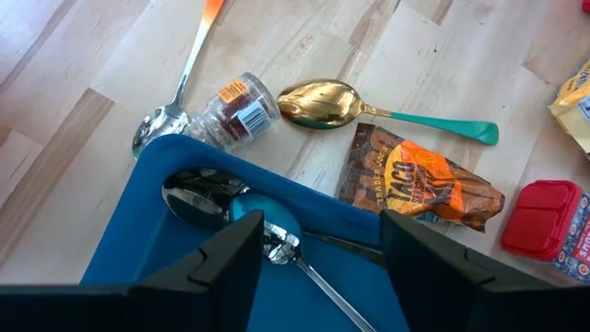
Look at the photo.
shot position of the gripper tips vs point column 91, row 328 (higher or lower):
Higher.
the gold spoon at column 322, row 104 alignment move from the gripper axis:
Right: 0.8 centimetres and up: 2.3 centimetres.
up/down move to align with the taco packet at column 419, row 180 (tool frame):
Down: 3.2 centimetres.
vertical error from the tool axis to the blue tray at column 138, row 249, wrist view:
Down: 6.1 centimetres.
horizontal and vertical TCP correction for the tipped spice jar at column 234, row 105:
Left: 5.2 centimetres and up: 2.8 centimetres.
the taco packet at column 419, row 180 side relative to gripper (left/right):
Right.
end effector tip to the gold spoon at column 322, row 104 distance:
14.1 centimetres.
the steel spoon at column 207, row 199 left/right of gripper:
Left.
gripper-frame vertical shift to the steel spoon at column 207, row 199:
Down: 2.6 centimetres.
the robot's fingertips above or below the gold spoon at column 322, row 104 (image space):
Below.
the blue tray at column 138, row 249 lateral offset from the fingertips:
Left: 11.5 centimetres.
